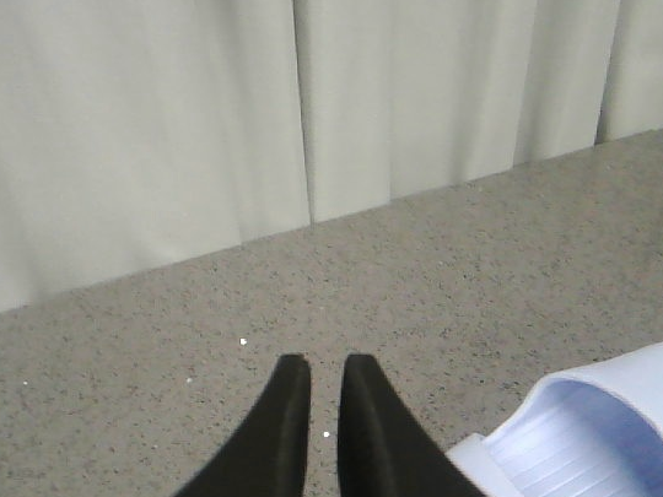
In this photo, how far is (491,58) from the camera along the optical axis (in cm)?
59.3

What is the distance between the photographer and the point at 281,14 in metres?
0.46

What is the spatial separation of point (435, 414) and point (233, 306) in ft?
0.60

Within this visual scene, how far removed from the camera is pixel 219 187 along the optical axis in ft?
1.72

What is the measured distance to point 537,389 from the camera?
14.21 inches

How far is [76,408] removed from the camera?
1.376 ft

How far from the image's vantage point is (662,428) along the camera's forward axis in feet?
0.99

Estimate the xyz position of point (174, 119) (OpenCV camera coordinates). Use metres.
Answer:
(-0.123, -0.101, 0.473)

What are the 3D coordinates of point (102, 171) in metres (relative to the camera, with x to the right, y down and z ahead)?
(-0.179, -0.061, 0.473)

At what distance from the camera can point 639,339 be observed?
1.594 ft

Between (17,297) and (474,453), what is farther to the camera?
(17,297)

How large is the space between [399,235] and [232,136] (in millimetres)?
190

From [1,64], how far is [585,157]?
61.2 centimetres

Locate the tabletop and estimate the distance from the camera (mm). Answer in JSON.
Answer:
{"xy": [488, 264], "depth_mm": 556}

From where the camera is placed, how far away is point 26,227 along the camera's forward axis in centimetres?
47.1

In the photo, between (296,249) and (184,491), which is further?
(296,249)

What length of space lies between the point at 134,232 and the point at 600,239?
0.44 m

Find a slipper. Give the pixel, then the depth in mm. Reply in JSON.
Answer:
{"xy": [604, 448], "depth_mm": 356}

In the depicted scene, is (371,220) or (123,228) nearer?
(123,228)
